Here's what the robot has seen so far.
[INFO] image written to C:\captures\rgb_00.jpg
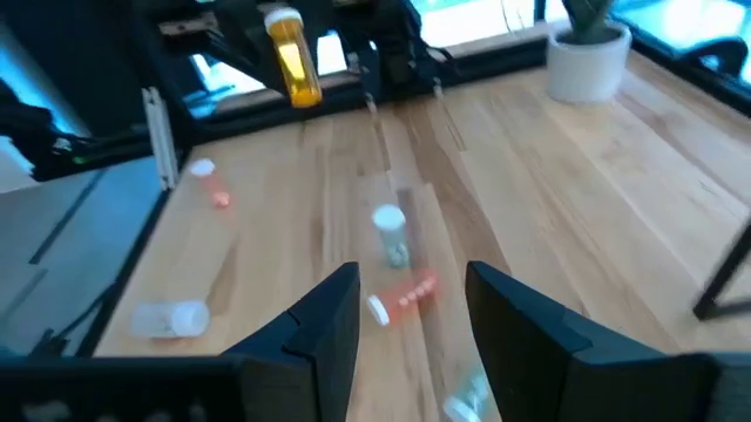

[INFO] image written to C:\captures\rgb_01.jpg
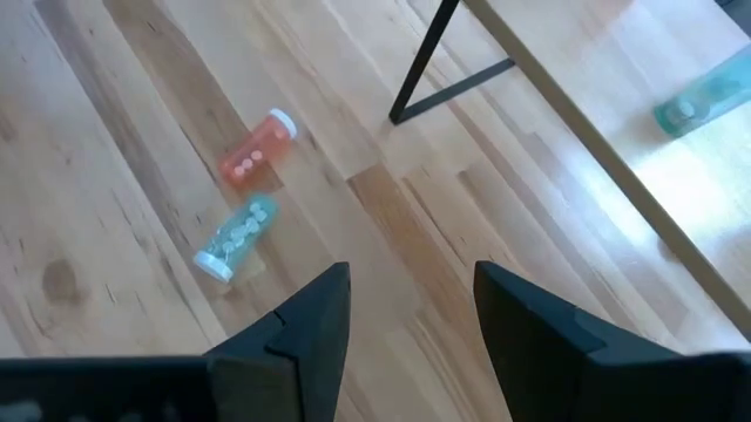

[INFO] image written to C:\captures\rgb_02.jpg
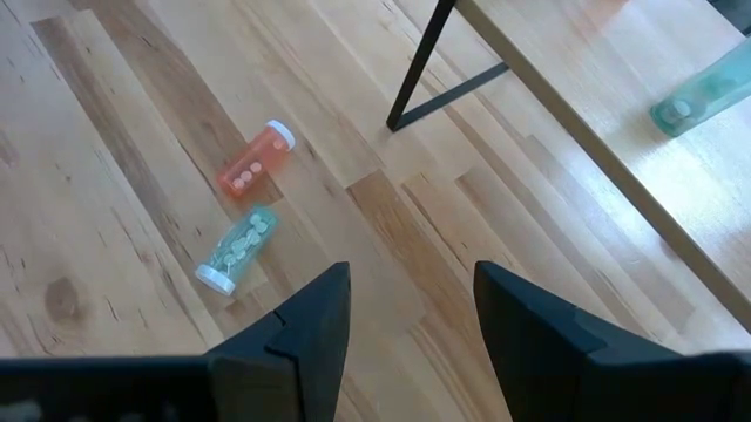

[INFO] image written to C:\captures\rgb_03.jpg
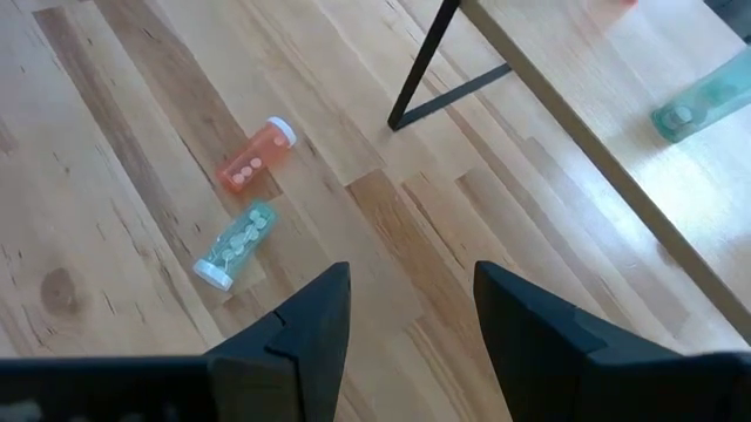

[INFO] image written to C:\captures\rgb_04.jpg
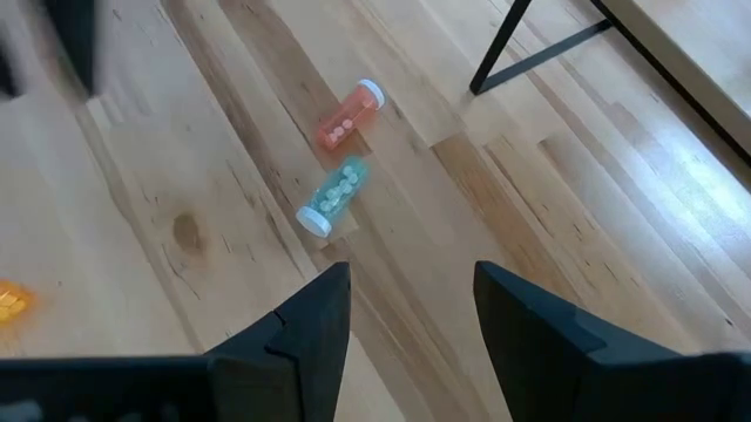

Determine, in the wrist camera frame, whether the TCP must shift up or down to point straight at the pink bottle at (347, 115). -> Up.
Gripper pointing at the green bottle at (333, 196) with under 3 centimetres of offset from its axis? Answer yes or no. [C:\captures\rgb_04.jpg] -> No.
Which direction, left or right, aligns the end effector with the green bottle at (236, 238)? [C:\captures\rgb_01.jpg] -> Left.
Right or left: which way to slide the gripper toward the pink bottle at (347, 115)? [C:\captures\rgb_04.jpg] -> Left.
